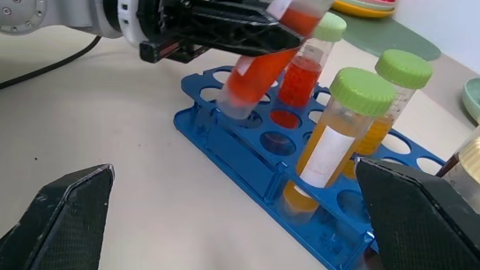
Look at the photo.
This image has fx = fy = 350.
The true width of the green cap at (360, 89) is 32 millimetres.
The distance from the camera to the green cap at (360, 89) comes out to 184 millimetres.
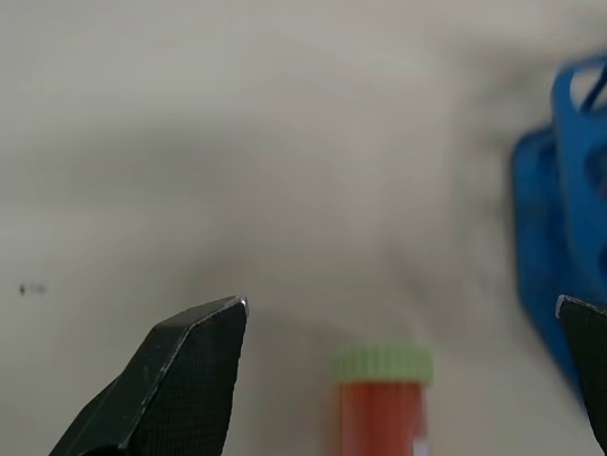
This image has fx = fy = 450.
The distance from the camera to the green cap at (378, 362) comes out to 134 millimetres.
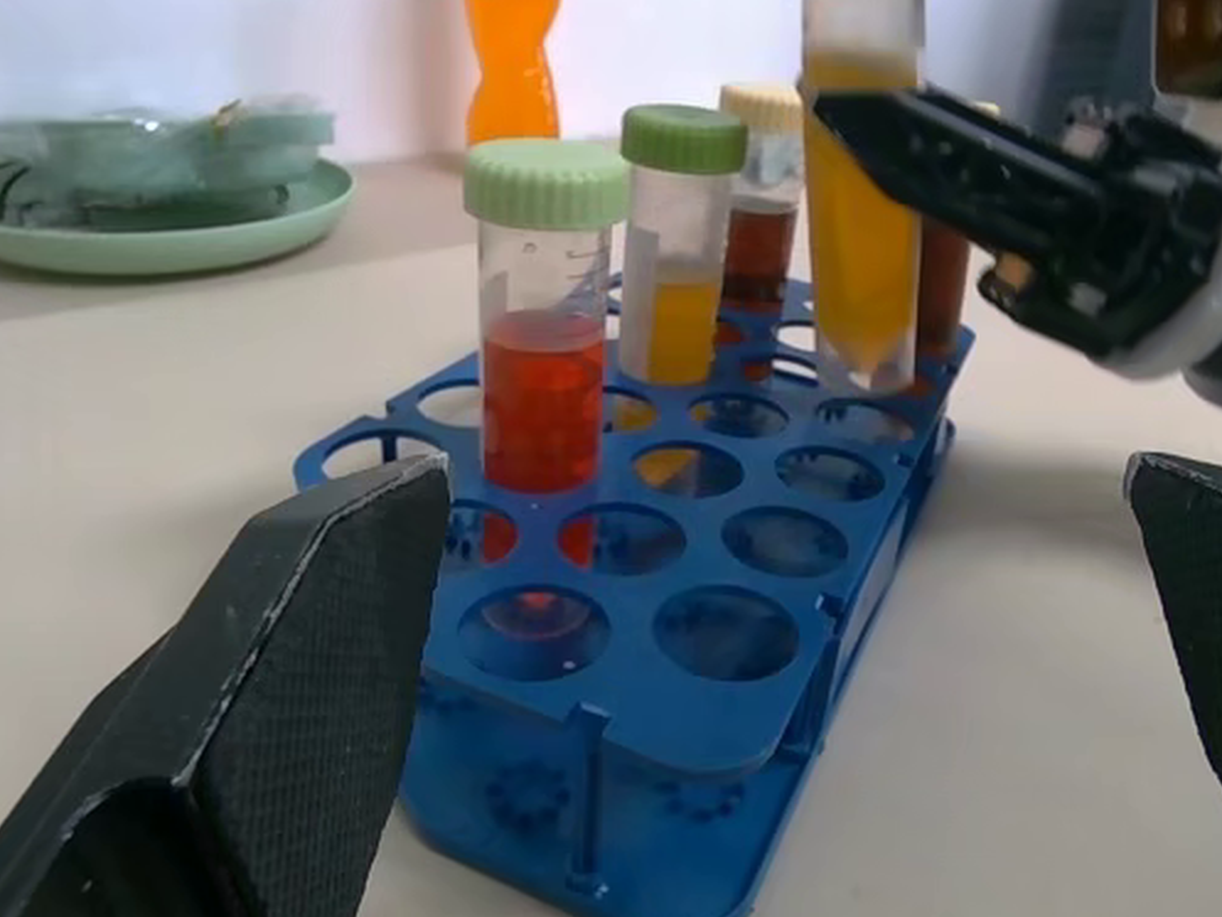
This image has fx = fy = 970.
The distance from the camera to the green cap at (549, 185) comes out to 189 millimetres.
